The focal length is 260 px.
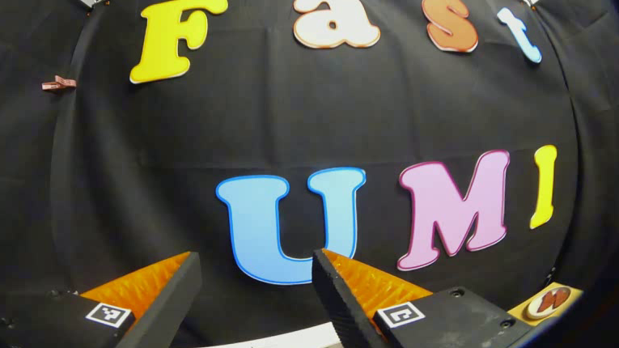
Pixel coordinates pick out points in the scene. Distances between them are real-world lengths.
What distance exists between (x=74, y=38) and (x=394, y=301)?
1040mm

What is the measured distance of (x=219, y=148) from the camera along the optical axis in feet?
1.75

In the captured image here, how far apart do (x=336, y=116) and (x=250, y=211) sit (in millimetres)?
299

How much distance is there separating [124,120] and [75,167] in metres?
0.22

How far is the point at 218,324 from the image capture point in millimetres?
514

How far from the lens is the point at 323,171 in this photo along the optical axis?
1.796ft

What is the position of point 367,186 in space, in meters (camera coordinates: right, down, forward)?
(0.128, 0.033, 0.555)

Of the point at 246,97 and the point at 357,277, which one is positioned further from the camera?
the point at 246,97

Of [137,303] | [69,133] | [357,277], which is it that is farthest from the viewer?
[69,133]

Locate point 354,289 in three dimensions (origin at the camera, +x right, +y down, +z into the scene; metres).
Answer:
(0.023, 0.059, 0.104)

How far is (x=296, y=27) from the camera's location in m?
0.55

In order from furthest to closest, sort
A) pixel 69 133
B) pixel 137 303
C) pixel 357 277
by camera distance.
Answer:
1. pixel 69 133
2. pixel 357 277
3. pixel 137 303

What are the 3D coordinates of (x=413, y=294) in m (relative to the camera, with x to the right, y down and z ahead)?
(0.047, 0.059, 0.094)

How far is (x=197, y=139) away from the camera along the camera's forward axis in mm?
532

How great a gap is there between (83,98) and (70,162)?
22.1cm

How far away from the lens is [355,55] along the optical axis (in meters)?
0.56

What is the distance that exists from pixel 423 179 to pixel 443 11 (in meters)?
0.58

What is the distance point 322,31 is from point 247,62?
0.702ft

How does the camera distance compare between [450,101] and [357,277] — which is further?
[450,101]

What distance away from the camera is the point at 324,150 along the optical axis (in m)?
0.55

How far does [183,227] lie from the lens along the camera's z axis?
1.716 ft

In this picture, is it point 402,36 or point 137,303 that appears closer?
point 137,303

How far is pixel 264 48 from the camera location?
21.45 inches
